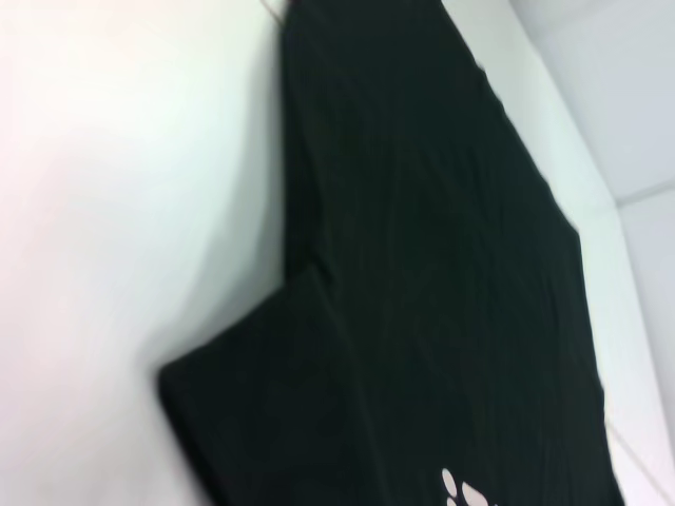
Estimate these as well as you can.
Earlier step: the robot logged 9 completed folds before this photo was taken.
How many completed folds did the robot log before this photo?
9 folds

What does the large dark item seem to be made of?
It seems to be made of soft fabric.

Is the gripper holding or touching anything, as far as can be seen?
No gripper fingers are clearly visible, so no grasp or contact can be seen.

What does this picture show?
A blurry close-up of a dark, black-looking piece of cloth, possibly a garment, lying on a pale surface, with a few small white marks near the bottom edge.

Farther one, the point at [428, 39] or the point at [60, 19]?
the point at [428, 39]

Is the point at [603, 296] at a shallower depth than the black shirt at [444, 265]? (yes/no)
no

